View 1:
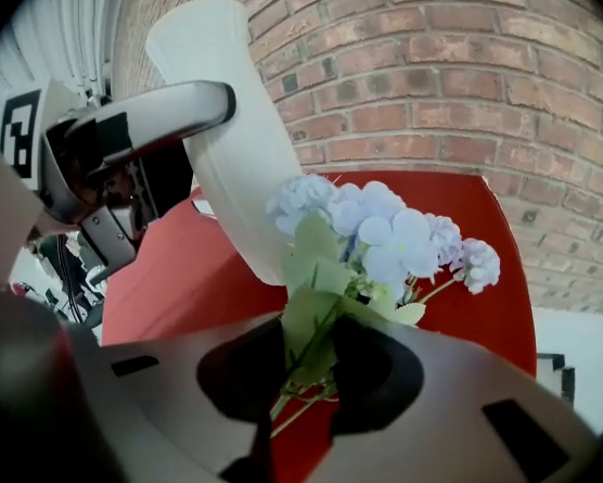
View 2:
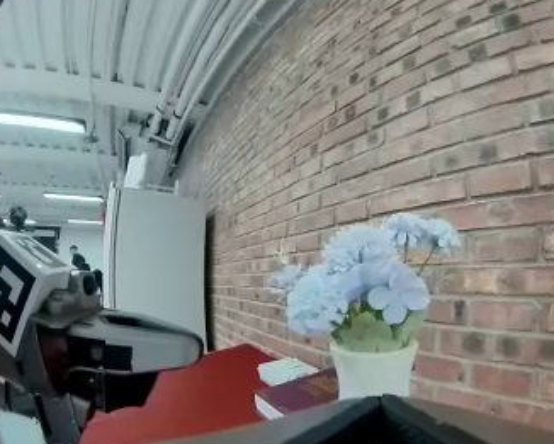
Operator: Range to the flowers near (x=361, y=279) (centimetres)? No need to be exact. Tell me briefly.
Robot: 18 cm or so.
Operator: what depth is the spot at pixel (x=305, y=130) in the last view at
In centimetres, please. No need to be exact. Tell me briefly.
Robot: Estimated at 89 cm.
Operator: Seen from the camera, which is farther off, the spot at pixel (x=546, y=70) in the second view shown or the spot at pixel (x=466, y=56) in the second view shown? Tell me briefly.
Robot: The spot at pixel (x=466, y=56) in the second view shown.
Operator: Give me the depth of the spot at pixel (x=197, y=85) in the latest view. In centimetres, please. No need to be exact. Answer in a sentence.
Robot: The depth is 204 cm.
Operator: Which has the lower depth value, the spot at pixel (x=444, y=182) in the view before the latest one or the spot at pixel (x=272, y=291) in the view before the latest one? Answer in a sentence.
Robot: The nearer one is the spot at pixel (x=272, y=291) in the view before the latest one.
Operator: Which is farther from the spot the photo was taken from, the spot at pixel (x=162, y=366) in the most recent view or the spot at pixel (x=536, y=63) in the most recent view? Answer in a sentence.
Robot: The spot at pixel (x=536, y=63) in the most recent view, it's more distant.
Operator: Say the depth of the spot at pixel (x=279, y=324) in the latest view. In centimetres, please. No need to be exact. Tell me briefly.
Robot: Maybe 88 cm.
